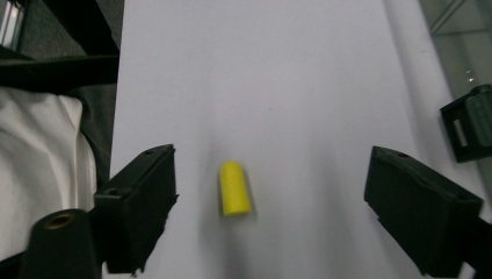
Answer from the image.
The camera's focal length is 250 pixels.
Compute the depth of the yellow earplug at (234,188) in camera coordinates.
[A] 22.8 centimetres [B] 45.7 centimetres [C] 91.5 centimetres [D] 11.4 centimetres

D

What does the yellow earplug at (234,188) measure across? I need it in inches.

0.5 inches

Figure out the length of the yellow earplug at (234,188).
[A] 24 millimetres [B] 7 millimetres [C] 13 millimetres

A

